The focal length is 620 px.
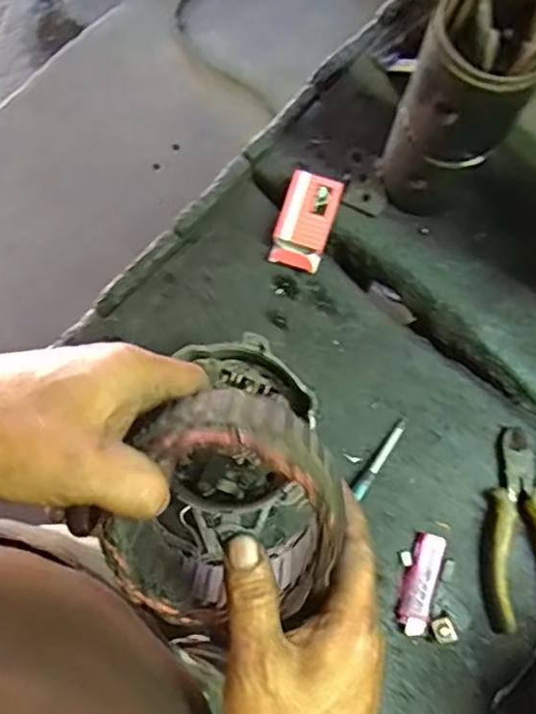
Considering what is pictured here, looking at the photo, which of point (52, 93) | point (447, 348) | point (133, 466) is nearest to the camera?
point (133, 466)

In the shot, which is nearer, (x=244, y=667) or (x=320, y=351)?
(x=244, y=667)

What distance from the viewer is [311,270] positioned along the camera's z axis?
0.542m

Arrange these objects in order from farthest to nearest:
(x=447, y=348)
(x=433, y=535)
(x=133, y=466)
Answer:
(x=447, y=348)
(x=433, y=535)
(x=133, y=466)

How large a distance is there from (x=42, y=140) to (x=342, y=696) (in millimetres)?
1542

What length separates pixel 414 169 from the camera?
504mm

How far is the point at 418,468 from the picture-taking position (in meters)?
0.510

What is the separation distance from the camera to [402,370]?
52.9cm

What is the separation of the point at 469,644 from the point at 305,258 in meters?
0.343

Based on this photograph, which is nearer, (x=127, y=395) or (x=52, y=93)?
(x=127, y=395)

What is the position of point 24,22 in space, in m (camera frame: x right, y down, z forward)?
(-0.711, -0.974, 1.931)

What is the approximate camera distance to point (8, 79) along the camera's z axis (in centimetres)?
189.3

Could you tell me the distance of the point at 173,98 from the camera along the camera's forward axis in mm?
1577

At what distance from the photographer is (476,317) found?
0.541 metres

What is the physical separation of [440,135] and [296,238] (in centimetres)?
14.1

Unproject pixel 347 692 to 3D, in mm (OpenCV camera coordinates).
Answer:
(36, 153, 270)

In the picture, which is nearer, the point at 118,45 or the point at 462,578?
the point at 462,578

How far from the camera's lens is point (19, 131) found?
1.543m

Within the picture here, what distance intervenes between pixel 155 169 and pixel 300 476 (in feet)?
4.557

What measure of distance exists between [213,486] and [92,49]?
1.460 metres

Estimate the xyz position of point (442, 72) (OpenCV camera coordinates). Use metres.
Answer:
(0.112, -0.180, 0.408)

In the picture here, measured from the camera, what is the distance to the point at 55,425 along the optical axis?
25.3 centimetres

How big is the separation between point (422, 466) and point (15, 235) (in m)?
1.320
